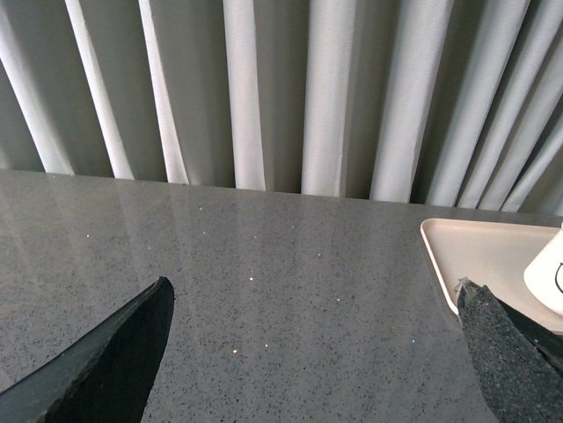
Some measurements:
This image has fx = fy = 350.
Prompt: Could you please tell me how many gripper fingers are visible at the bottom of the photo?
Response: There are two gripper fingers visible.

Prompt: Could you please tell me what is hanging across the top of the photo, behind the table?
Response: It is a pleated curtain.

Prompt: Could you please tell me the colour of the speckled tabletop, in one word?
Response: Grey

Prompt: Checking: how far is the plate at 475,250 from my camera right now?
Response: 53.1cm

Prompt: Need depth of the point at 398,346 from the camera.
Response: 37.9cm

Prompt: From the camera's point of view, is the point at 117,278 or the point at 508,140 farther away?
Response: The point at 508,140

